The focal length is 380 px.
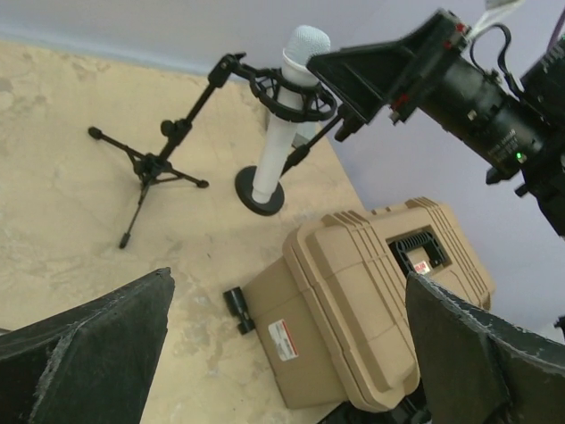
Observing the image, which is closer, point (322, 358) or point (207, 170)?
point (322, 358)

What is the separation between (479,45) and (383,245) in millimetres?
533

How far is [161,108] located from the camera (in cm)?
72.1

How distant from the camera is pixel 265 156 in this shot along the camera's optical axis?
48.8 centimetres

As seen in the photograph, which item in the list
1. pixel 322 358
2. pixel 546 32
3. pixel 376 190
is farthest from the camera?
pixel 376 190

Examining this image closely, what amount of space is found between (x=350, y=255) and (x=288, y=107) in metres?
0.202

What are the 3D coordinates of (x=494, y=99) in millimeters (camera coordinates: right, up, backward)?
(181, 96, -314)

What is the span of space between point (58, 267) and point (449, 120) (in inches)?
18.60

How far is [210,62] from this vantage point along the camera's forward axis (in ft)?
2.822

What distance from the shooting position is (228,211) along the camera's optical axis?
0.697 metres

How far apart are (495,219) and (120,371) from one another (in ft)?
2.757

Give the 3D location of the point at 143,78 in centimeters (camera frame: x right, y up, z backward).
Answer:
(-25.7, 24.9, -73.2)

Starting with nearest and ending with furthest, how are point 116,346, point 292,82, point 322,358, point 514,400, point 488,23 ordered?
point 514,400
point 116,346
point 488,23
point 292,82
point 322,358

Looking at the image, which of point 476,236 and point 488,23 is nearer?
point 488,23

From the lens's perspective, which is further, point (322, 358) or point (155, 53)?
point (155, 53)

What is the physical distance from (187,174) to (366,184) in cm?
49.8

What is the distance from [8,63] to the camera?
1.909 feet

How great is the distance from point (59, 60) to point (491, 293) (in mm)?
847

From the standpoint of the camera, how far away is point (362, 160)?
1000 mm

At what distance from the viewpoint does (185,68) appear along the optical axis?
0.823 metres

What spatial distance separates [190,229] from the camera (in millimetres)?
628

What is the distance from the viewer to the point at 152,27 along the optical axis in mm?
721

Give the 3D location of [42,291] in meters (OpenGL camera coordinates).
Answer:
(-0.278, -0.092, -0.462)
